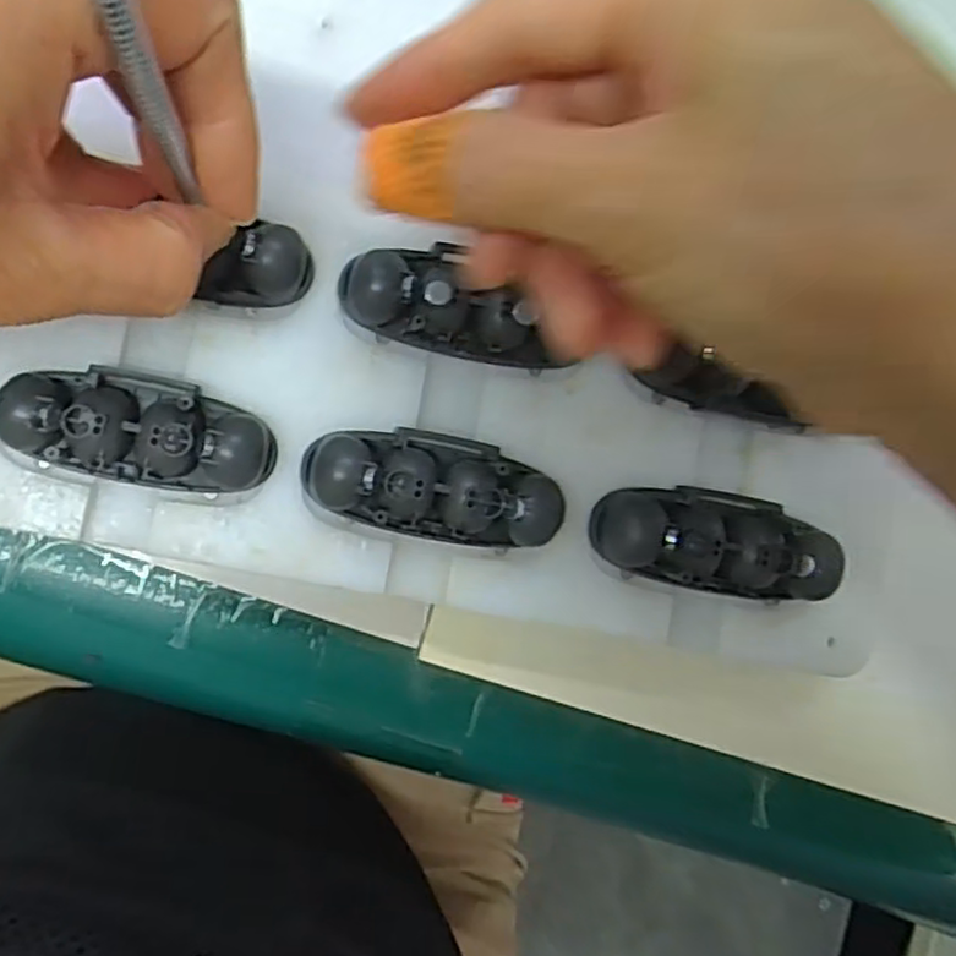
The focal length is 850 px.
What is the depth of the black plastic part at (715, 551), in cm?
21.0
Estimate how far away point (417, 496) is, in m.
0.196
